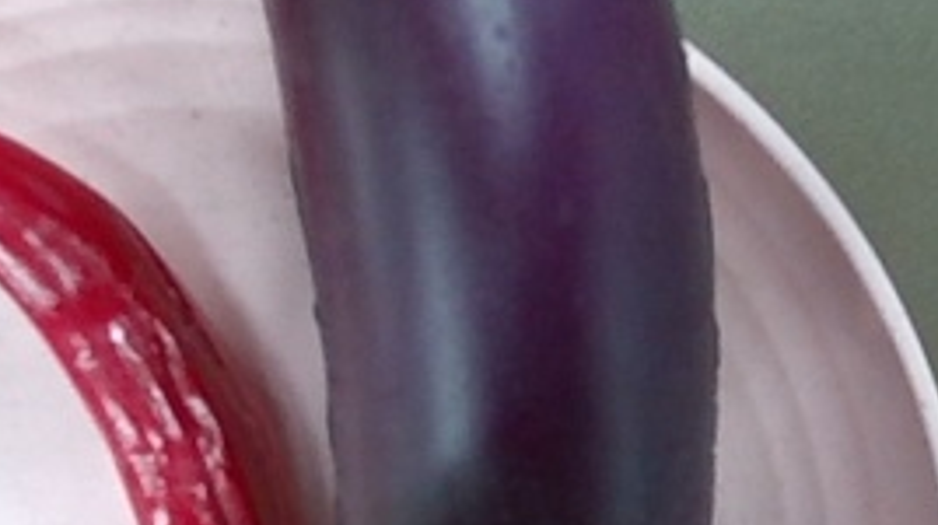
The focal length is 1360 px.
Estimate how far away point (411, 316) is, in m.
0.119
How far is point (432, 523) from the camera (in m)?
0.123
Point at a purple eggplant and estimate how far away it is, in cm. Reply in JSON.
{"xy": [502, 190], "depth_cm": 11.4}
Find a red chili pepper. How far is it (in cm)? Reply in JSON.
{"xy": [183, 418], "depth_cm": 16.5}
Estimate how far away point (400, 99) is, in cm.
11.4
